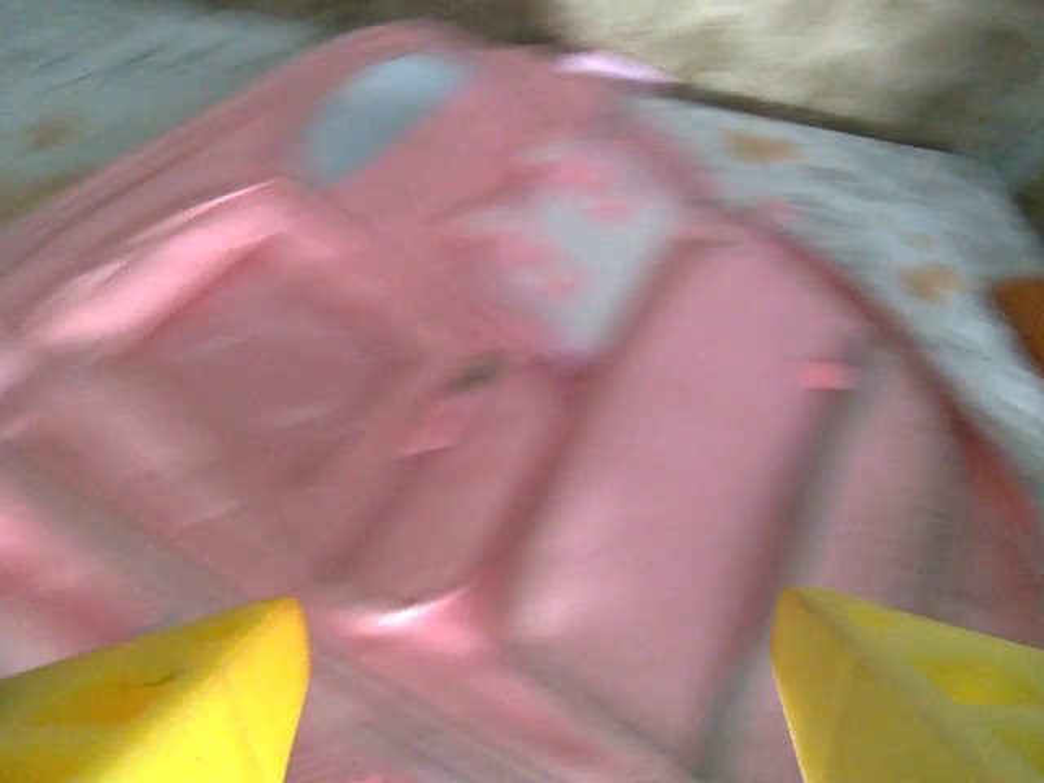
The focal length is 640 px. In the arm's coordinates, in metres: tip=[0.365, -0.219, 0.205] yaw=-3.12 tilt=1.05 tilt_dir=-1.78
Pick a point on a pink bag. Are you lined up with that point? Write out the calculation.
Pink bag: at (653, 459)
Spot straight below the gripper: (393, 703)
Error right in the image ~ 0.091 m
Error up in the image ~ 0.089 m
Image right, in the arm's axes = (cos(yaw), sin(yaw)) = (cos(-3.12), sin(-3.12)) = (-1.000, -0.022)
Image up, in the arm's axes = (-sin(yaw), cos(yaw)) = (0.022, -1.000)
Move = error right * image right + error up * image up = 0.091 * (-1.000, -0.022) + 0.089 * (0.022, -1.000) = (-0.089, -0.091) m
New position = tip + move = (0.365, -0.219) + (-0.089, -0.091) = (0.276, -0.310) m
Distance to move = sqrt((-0.089)**2 + (-0.091)**2) = 0.127 m
Lined up (within 0.02 m)? 0.127 >= 0.02, so no
